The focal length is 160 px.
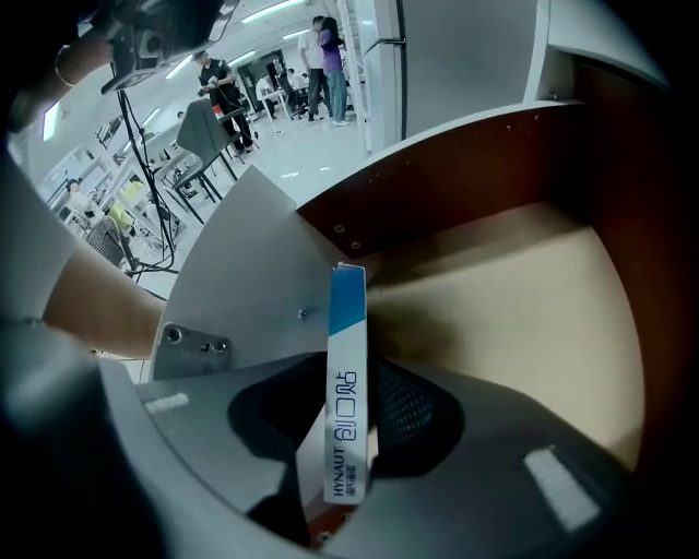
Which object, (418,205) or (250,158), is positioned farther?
(250,158)

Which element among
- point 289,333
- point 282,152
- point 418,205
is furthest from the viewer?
point 282,152

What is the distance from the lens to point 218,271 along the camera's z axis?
0.07m

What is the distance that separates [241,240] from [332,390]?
104 millimetres

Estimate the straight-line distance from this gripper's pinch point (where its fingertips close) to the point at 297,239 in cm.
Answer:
9.2

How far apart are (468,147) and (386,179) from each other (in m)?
0.06

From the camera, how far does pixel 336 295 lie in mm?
100

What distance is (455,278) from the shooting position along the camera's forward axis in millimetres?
128

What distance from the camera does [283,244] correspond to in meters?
0.12

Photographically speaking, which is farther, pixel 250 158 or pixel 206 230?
pixel 250 158

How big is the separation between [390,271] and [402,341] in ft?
0.23

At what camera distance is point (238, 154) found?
1.99 metres

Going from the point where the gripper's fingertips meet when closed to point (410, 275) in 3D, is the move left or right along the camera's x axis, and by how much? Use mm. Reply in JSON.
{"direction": "right", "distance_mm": 66}

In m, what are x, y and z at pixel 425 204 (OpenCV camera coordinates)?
(0.063, -0.056, 0.125)

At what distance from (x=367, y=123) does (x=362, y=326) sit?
1023mm

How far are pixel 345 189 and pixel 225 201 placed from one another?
8.5 cm

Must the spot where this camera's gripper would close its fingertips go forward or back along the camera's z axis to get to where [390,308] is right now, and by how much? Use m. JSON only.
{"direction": "forward", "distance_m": 0.050}

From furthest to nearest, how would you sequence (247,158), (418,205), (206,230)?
(247,158) → (418,205) → (206,230)

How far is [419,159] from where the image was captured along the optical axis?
94 mm

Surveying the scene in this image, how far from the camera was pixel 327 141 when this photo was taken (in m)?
1.59

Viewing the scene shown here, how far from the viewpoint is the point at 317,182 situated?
1.14 meters

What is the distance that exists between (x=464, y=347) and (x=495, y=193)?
0.13 metres

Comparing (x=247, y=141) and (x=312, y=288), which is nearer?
(x=312, y=288)

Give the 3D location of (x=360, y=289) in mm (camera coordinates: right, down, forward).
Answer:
(7, 11, 100)

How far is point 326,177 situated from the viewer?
3.792ft

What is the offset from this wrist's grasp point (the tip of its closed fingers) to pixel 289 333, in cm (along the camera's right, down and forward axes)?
(-3.5, -1.0, 0.0)

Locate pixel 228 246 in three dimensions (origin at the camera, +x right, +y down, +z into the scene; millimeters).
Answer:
(-71, -15, 83)
